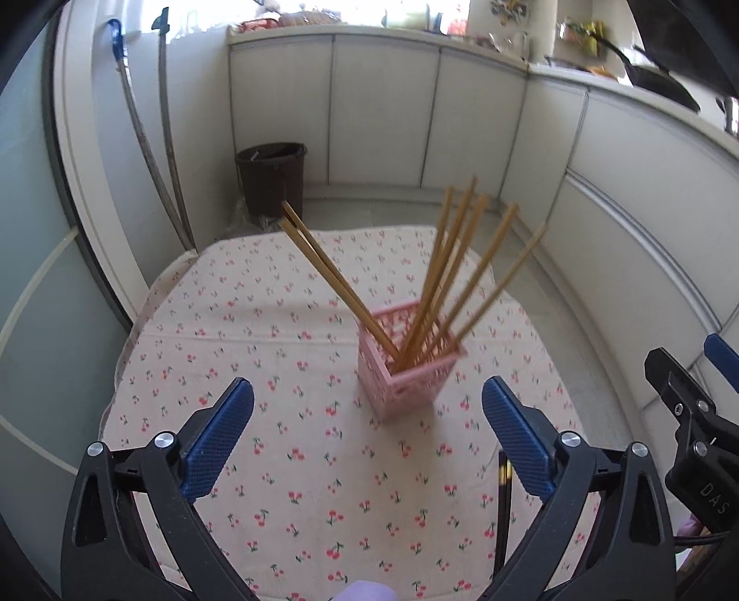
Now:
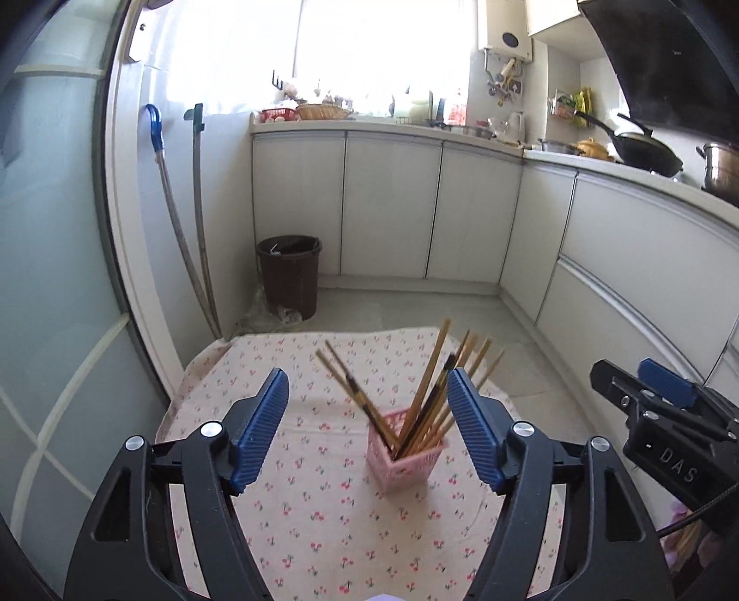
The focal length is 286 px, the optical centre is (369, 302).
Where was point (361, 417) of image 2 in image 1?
[350, 322]
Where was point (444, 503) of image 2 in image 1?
[455, 434]
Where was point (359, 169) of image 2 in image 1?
[348, 72]
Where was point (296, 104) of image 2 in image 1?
[278, 15]
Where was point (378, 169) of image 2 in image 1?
[369, 72]
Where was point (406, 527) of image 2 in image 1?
[408, 468]
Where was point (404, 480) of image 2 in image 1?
[406, 402]
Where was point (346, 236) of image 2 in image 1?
[333, 141]
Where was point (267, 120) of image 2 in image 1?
[246, 31]
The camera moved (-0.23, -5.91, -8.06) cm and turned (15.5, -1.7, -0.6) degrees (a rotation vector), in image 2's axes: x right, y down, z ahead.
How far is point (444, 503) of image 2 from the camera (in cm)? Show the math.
Match in image 1: (455, 434)
Lens distortion: too large to triangulate
Depth ≈ 30.3 cm
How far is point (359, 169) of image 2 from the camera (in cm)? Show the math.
Match in image 1: (348, 72)
Lens distortion: too large to triangulate
Depth ≈ 106.9 cm
